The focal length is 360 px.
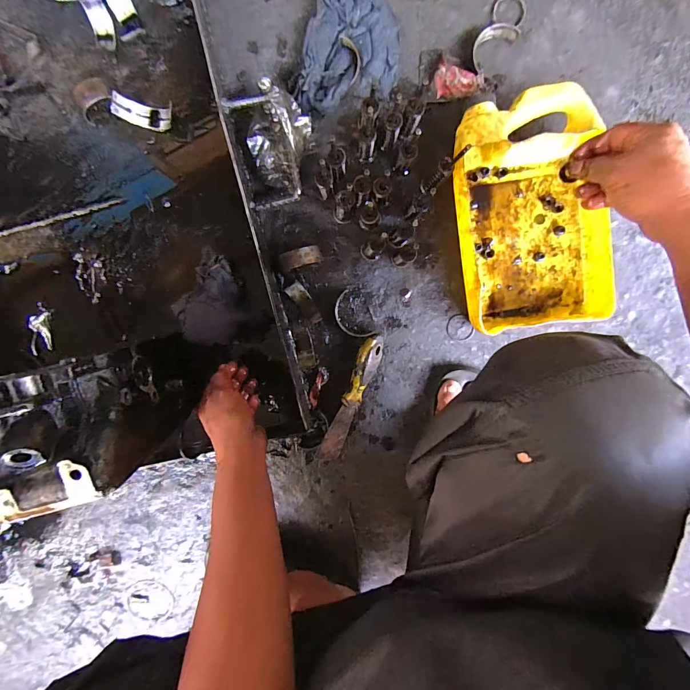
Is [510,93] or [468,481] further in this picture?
[510,93]

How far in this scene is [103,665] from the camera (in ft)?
0.929

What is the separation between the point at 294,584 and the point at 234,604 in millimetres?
273

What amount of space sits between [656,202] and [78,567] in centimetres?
87.0

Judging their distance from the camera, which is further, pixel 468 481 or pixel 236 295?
pixel 236 295

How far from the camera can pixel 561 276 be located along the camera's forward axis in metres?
0.515

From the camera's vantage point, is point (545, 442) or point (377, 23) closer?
point (545, 442)

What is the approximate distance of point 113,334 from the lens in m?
0.514

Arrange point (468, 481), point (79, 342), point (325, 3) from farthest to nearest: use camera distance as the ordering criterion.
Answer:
point (79, 342) → point (325, 3) → point (468, 481)

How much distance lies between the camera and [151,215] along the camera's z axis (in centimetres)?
49.3

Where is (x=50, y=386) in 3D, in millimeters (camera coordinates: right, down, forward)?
(-263, 37, 325)

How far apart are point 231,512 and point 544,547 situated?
0.844ft

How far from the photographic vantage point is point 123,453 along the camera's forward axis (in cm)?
34.6

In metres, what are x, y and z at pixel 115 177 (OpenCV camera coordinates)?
(-0.308, -0.225, 0.489)

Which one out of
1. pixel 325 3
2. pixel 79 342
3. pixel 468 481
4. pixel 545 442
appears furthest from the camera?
pixel 79 342

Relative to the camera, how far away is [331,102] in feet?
1.520

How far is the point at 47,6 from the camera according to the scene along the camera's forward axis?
1.498 feet

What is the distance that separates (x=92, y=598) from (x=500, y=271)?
0.813 metres

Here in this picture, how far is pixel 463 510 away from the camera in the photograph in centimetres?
23.7

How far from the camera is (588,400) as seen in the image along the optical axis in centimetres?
17.9

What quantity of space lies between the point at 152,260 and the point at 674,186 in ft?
1.859

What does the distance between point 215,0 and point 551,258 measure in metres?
0.556

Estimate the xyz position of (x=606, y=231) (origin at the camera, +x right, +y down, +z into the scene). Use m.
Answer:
(0.331, -0.144, 0.461)
